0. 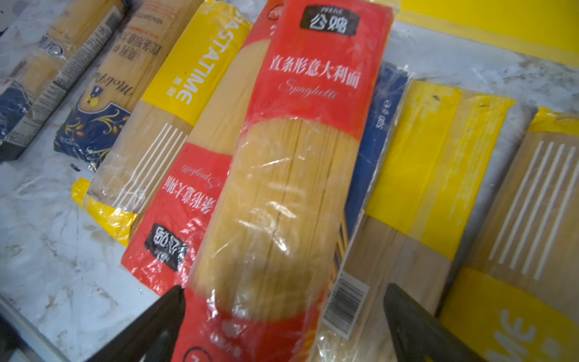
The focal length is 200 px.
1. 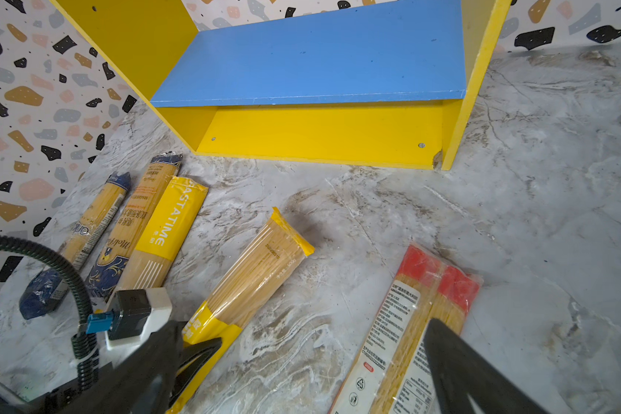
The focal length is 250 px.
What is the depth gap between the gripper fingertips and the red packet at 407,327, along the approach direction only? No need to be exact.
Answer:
118 mm
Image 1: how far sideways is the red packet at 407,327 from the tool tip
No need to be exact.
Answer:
117 mm right
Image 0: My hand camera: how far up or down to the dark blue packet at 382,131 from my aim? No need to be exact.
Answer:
49 mm up
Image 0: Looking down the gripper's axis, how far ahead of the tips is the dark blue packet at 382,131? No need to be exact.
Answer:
90 mm
